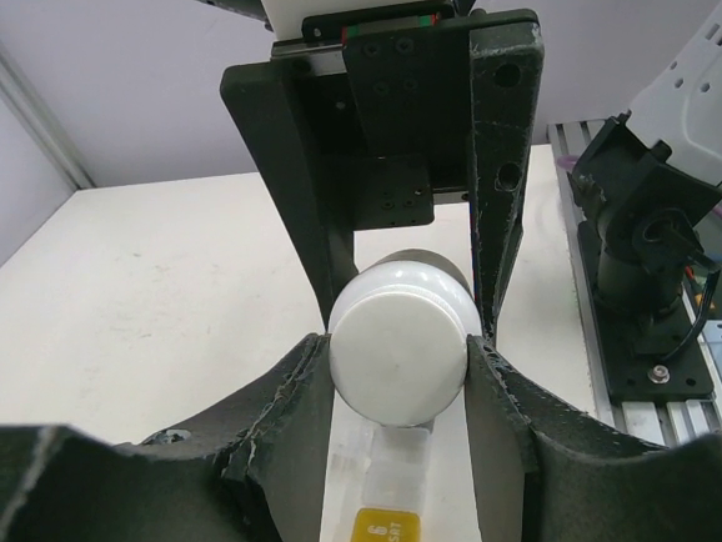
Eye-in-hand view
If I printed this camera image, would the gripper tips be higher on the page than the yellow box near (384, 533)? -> Yes
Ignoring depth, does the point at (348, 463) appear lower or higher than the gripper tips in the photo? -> Lower
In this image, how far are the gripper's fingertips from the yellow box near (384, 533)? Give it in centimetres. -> About 19.1 centimetres
